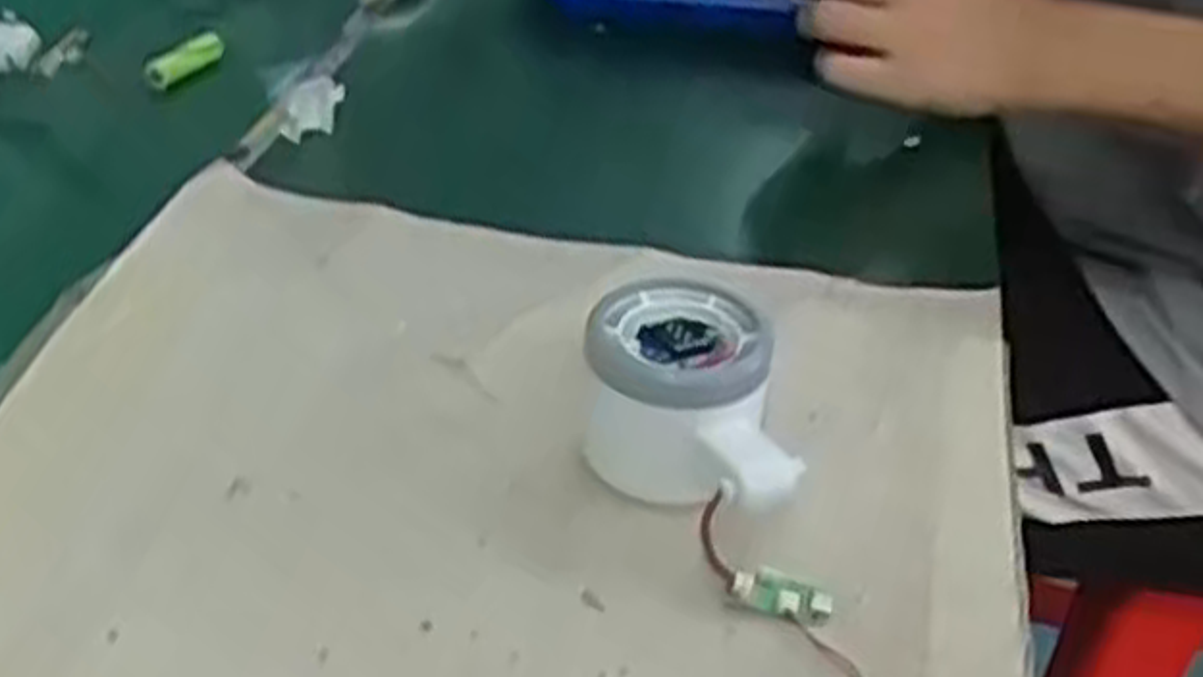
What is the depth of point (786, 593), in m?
0.40
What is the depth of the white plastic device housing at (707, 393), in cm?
43.9
